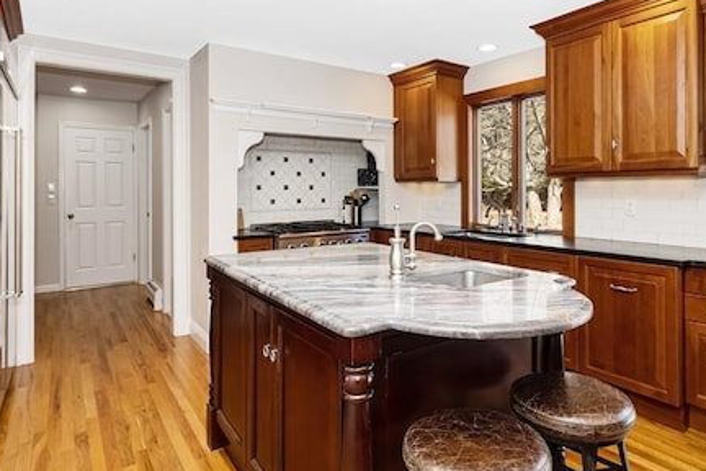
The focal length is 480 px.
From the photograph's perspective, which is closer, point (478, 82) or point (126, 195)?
point (478, 82)

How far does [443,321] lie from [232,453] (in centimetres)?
154

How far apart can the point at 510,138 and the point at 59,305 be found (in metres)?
5.14

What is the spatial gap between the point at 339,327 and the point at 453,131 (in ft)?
11.9

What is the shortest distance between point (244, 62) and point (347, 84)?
1.03 m

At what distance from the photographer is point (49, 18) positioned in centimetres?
353

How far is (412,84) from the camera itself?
4.73 meters

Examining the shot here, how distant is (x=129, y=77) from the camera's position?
440cm

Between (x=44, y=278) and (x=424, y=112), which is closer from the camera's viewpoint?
(x=424, y=112)

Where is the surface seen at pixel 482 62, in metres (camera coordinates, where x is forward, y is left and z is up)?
(4.43, -1.26, 1.66)

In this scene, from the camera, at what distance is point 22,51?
12.6ft

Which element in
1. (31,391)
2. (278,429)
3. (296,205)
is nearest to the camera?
(278,429)

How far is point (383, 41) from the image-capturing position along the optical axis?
12.7 ft

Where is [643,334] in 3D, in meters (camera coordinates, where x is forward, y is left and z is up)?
(2.63, -1.64, -0.56)

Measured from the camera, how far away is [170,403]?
3177mm

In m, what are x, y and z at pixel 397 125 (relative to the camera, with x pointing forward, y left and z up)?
(4.98, -0.49, 1.17)

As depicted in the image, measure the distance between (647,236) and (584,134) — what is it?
83cm

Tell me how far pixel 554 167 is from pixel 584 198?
0.45m

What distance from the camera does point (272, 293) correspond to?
1737 mm

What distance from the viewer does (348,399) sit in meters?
1.39

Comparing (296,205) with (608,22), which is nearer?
(608,22)

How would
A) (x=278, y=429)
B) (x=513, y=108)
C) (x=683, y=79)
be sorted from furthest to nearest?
1. (x=513, y=108)
2. (x=683, y=79)
3. (x=278, y=429)

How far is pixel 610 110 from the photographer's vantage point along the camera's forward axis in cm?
289
